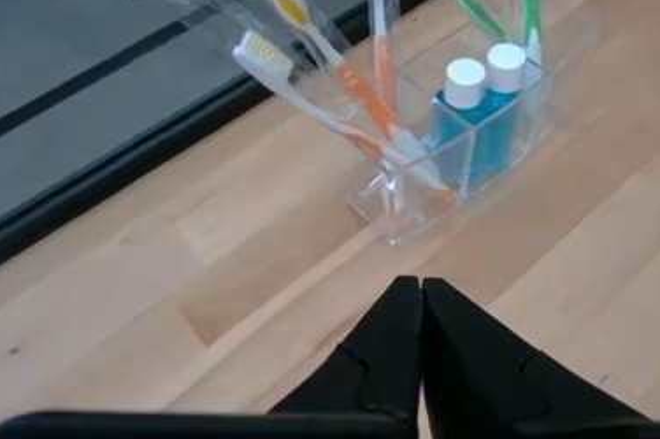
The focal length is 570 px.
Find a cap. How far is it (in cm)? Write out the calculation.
Location: (504, 55)
Opposite edges: (506, 44), (506, 92)
Span in the image = 92 − 44 = 48 px
Real span ≈ 2.8 cm
Depth = focal length × real span ÷ span in the image = 570 × 2.8 ÷ 48 = 33.2 cm
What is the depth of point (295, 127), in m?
0.44
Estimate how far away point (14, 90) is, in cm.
176.4
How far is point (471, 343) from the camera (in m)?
0.08
